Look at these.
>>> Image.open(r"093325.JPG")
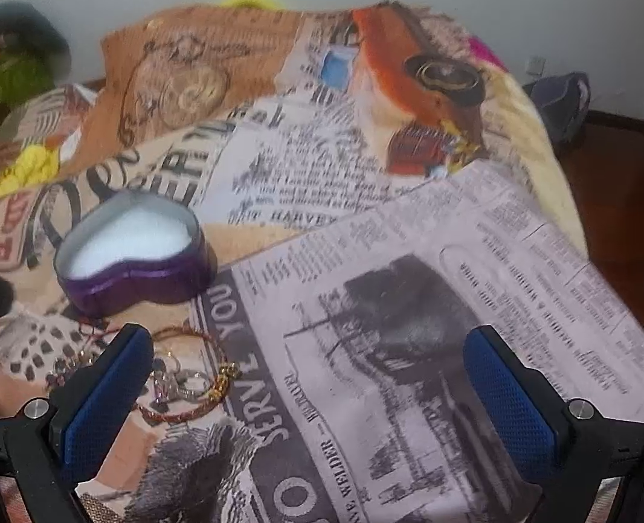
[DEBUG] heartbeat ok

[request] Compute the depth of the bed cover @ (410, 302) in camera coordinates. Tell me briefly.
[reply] Roughly 0.208 metres.
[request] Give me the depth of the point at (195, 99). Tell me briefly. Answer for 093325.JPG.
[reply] Estimated at 0.536 metres.
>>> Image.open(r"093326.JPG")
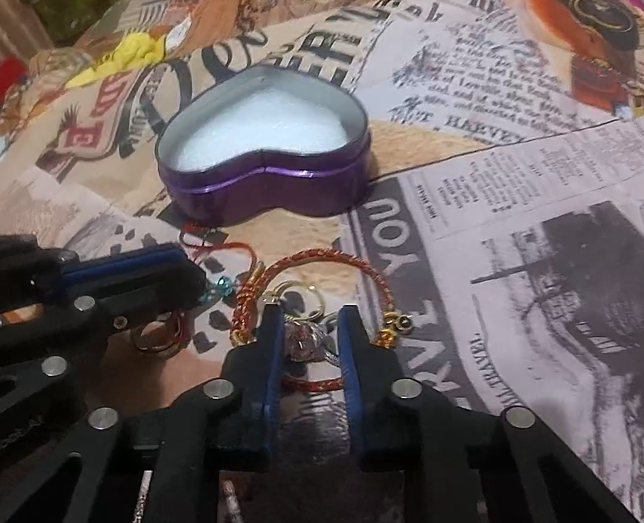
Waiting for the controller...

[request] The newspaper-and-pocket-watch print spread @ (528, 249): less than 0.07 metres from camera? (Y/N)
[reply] N
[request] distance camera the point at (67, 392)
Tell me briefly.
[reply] It's about 0.072 metres away.
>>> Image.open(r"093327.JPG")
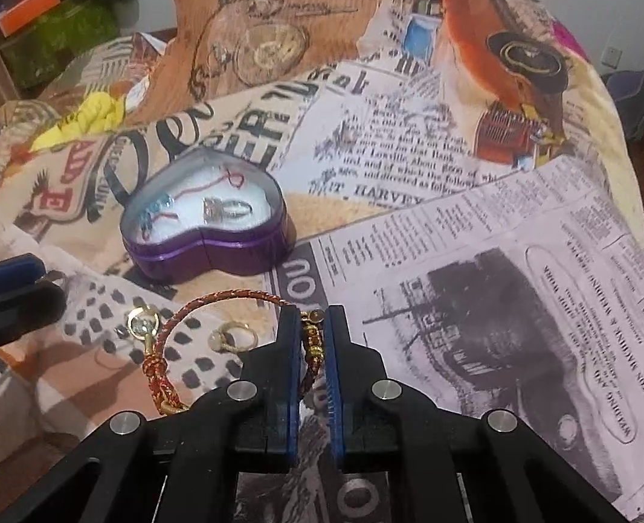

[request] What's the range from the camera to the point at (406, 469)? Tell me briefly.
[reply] Roughly 0.060 metres.
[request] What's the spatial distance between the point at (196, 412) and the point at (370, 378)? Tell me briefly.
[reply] Roughly 0.041 metres in a straight line.
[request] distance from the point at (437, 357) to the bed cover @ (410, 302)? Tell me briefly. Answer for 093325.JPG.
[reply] Around 0.039 metres, point to point.
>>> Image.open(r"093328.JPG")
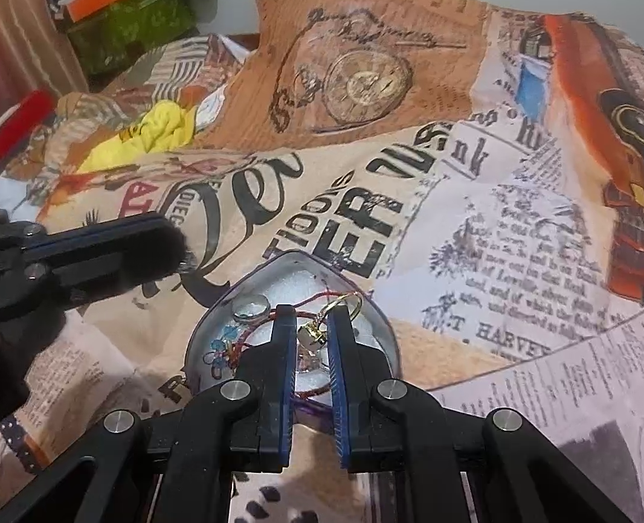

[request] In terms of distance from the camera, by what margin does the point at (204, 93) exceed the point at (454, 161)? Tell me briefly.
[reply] My estimate is 0.514 metres.
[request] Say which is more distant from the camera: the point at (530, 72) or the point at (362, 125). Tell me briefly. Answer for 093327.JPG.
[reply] The point at (530, 72) is more distant.
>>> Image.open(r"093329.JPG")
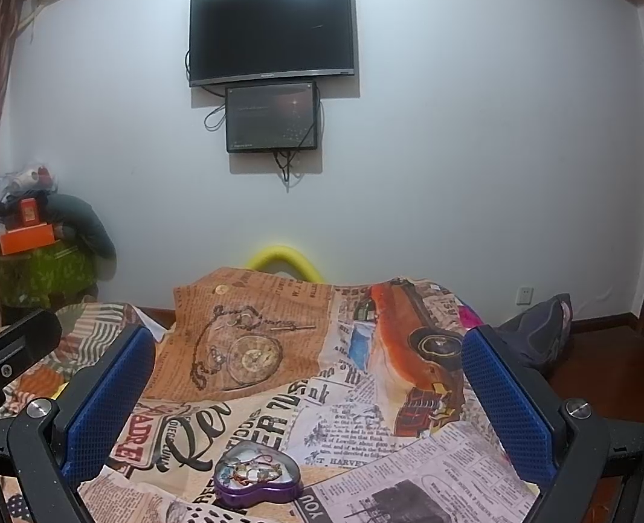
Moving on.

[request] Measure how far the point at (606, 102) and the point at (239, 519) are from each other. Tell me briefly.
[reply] I'd say 2.138 metres.
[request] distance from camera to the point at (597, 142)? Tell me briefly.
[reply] Close to 1.429 metres.
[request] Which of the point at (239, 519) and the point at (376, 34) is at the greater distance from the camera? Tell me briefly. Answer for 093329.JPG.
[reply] the point at (376, 34)
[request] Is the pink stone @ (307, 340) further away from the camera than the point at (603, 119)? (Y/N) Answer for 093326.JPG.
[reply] N
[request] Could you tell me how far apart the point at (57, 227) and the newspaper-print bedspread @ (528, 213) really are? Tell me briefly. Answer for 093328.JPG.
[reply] Somewhere around 0.416 metres.
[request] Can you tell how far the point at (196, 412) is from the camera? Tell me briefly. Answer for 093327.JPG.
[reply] The camera is 0.073 metres from the point at (196, 412).
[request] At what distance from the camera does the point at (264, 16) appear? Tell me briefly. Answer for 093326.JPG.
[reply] Depth: 0.443 metres.
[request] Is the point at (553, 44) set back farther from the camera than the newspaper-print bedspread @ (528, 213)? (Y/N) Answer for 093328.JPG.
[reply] Y
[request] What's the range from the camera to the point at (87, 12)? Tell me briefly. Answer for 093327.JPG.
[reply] It's 1.114 metres away.
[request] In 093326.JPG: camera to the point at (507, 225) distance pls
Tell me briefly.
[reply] Maybe 0.152 metres.
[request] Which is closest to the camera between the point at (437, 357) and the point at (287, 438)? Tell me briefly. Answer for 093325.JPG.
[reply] It's the point at (287, 438).
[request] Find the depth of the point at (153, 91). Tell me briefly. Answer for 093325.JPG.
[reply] Somewhere near 0.527 metres.
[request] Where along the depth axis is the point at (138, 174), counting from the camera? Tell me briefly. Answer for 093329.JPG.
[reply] The depth is 1.625 metres.
